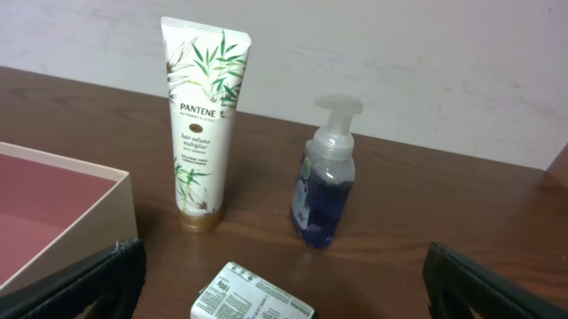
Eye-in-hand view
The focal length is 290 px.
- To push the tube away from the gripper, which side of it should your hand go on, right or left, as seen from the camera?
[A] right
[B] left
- [A]
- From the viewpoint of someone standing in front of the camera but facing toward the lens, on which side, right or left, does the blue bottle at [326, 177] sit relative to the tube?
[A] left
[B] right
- [A]
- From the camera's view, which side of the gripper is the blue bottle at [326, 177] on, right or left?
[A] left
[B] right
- [B]
